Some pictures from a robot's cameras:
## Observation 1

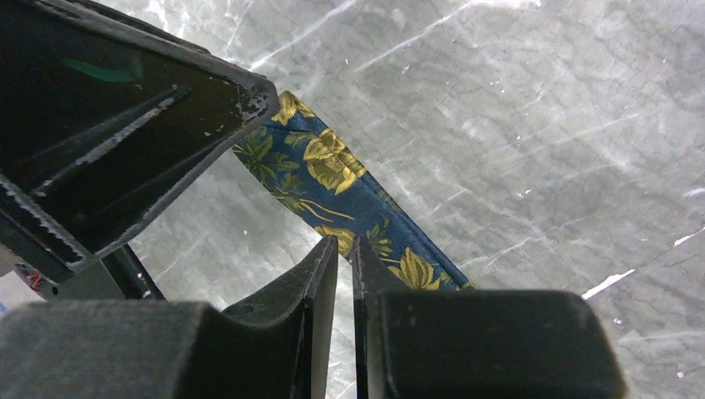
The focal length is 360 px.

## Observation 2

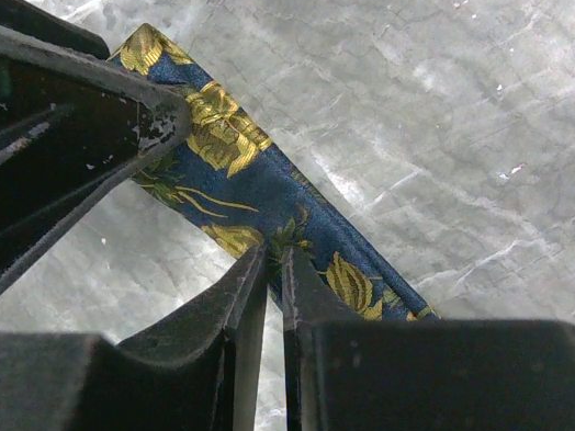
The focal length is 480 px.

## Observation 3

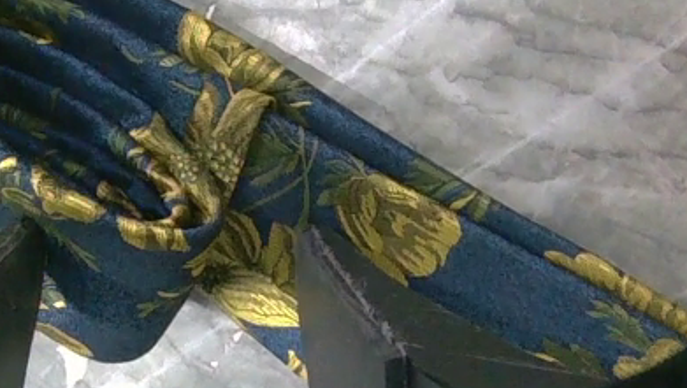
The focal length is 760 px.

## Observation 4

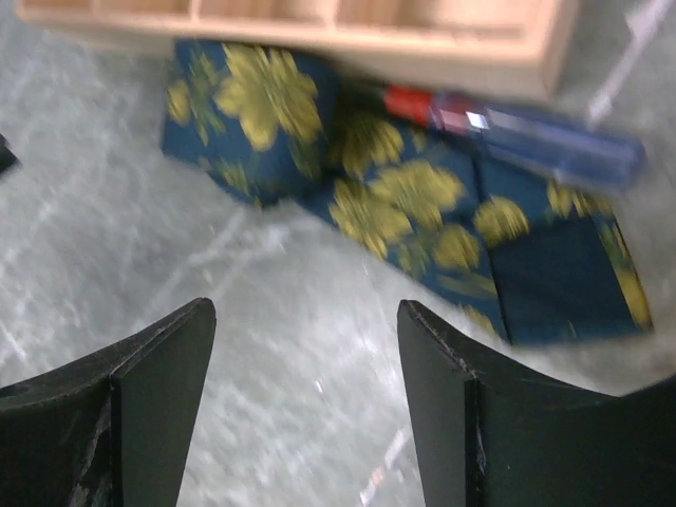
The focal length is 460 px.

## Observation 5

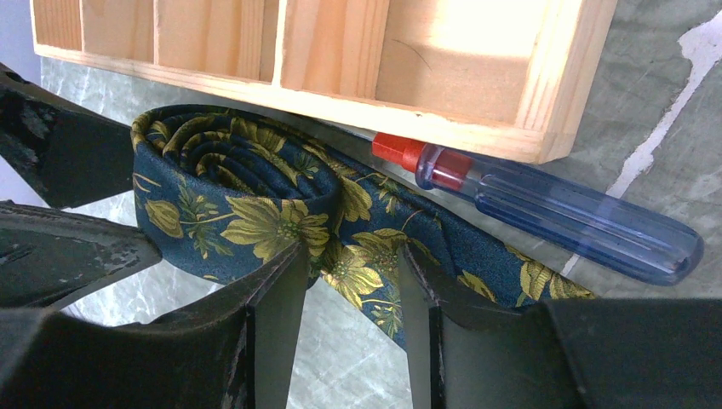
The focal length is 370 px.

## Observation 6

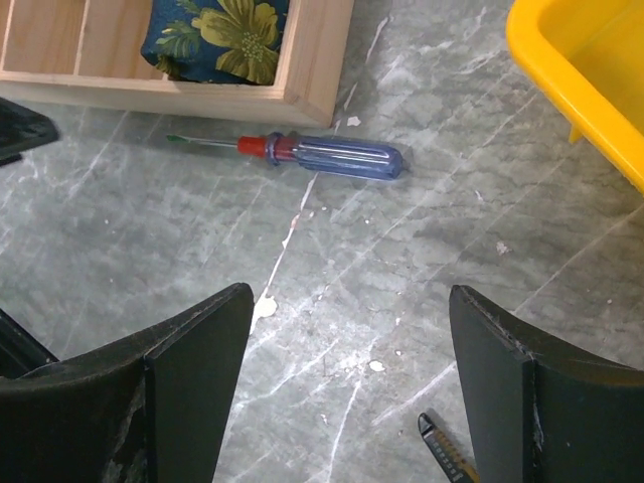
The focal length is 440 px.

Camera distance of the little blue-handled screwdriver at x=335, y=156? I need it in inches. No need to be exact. about 10in
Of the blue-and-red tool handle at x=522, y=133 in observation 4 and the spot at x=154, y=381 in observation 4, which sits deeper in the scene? the blue-and-red tool handle at x=522, y=133 in observation 4
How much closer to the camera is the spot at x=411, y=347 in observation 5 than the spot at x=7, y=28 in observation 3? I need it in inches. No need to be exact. 2in
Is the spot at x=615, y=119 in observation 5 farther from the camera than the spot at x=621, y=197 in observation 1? no
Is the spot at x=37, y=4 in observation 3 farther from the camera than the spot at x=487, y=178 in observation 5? yes
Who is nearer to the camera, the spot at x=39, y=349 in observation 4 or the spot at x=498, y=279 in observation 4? the spot at x=498, y=279 in observation 4
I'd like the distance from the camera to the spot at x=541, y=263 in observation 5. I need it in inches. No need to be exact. about 5in
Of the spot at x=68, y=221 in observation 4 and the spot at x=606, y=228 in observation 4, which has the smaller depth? the spot at x=606, y=228 in observation 4
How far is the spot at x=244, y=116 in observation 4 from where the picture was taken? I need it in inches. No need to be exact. about 7in
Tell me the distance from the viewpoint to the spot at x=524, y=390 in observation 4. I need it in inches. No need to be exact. about 3in
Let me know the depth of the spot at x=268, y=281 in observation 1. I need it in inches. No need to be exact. about 8in
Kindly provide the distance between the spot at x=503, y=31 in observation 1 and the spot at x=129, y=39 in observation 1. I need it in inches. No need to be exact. about 5in
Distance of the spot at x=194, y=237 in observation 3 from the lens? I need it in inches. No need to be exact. about 5in
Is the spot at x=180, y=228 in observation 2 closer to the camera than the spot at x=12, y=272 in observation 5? no
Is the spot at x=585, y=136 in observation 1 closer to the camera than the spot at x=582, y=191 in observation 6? yes
